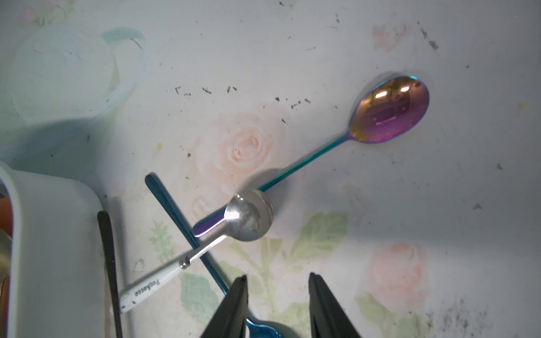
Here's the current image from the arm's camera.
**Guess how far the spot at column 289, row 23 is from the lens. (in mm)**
approximately 178 mm

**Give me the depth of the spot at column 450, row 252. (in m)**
approximately 0.140 m

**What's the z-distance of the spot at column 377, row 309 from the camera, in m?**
approximately 0.143 m

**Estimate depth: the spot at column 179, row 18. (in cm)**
approximately 19.9 cm

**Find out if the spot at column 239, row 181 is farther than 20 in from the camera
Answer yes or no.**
no

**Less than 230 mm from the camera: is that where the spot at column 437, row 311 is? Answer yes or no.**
yes

